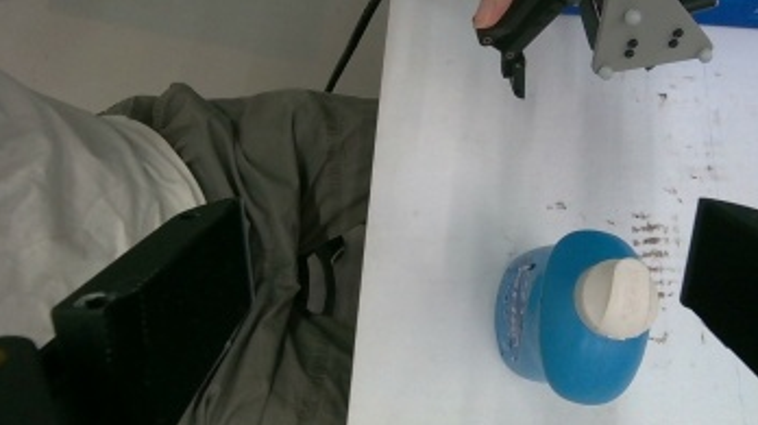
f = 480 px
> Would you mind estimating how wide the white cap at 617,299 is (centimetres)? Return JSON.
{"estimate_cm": 3}
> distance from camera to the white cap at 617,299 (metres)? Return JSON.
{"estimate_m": 0.19}
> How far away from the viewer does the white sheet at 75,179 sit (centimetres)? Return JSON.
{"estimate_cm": 40}
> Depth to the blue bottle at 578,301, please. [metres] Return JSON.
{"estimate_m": 0.21}
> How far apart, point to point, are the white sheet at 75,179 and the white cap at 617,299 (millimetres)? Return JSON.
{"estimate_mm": 428}
